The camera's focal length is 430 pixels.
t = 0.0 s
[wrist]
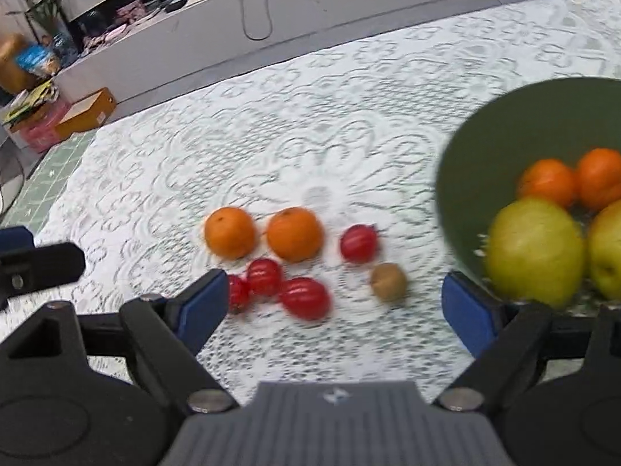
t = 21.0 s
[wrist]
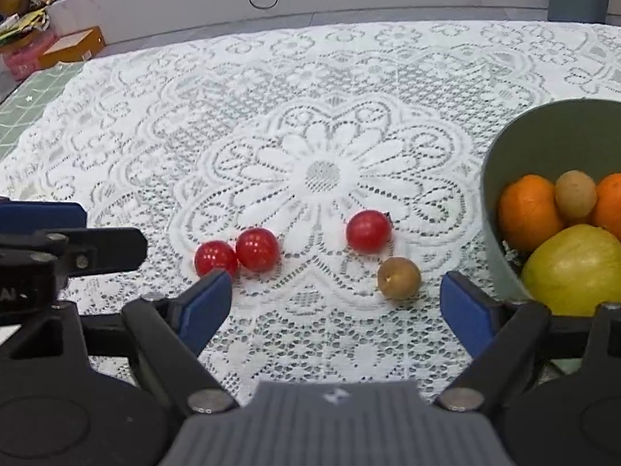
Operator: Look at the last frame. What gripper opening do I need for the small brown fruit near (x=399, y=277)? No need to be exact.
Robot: 1 in
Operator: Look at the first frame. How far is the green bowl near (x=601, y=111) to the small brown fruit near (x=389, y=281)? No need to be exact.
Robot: 8 in
